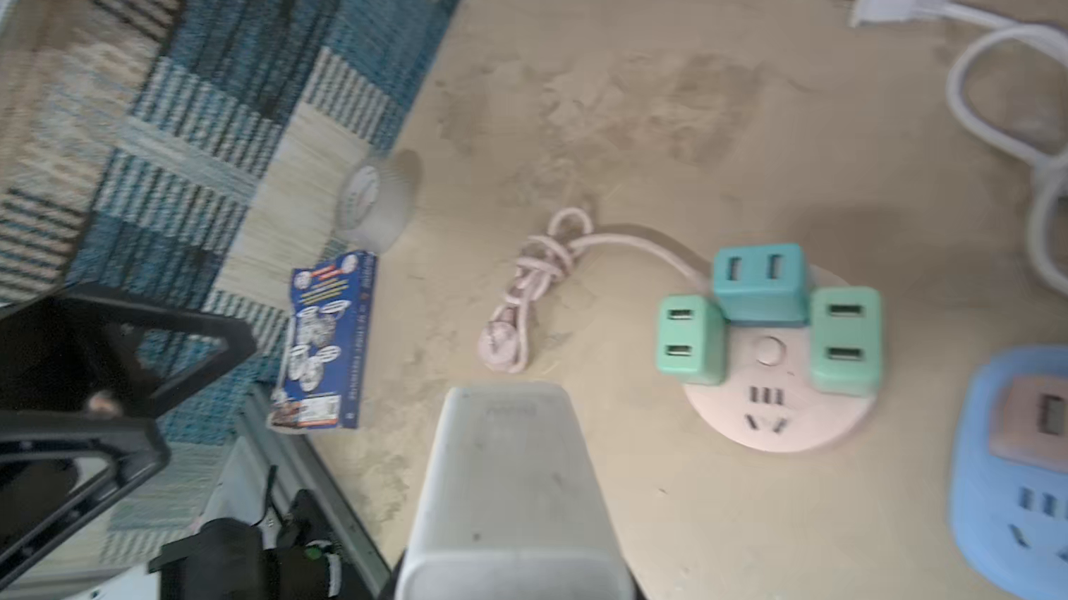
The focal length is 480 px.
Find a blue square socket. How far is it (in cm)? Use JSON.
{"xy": [758, 273], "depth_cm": 23.1}
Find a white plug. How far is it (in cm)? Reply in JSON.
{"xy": [894, 1], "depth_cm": 27.6}
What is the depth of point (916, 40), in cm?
28.2
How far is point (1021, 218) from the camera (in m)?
0.235
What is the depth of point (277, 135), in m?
0.601
